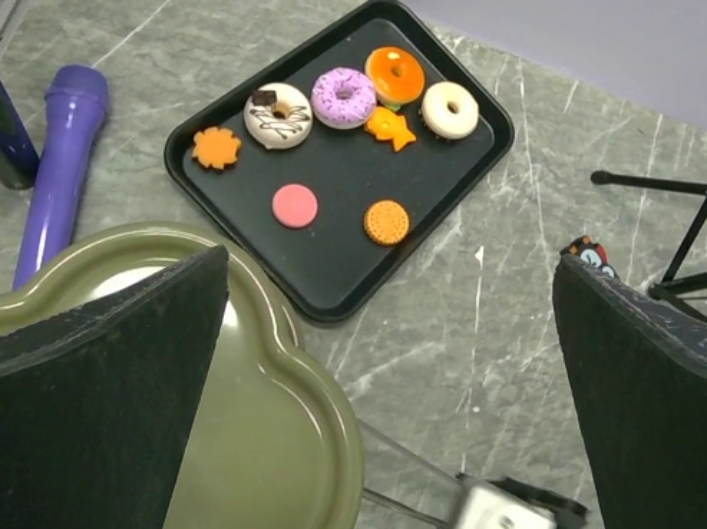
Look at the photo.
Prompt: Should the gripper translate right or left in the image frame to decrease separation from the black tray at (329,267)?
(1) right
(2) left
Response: 2

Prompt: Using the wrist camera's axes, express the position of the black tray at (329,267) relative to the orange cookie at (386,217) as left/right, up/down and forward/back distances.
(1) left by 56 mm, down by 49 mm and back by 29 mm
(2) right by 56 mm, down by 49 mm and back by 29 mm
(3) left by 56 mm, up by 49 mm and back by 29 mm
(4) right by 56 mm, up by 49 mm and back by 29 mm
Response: 1

